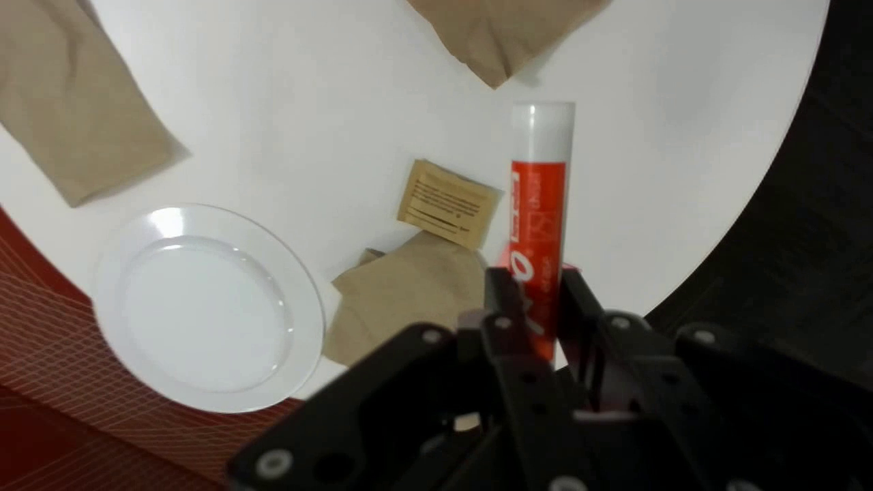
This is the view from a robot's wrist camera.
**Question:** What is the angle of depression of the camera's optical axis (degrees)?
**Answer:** About 69°

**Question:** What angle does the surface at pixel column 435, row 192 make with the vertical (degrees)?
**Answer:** About 86°

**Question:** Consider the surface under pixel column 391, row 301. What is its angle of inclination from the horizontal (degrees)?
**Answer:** About 7°

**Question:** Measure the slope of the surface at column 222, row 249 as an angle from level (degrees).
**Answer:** About 8°

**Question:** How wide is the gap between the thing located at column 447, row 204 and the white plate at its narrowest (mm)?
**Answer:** About 85 mm

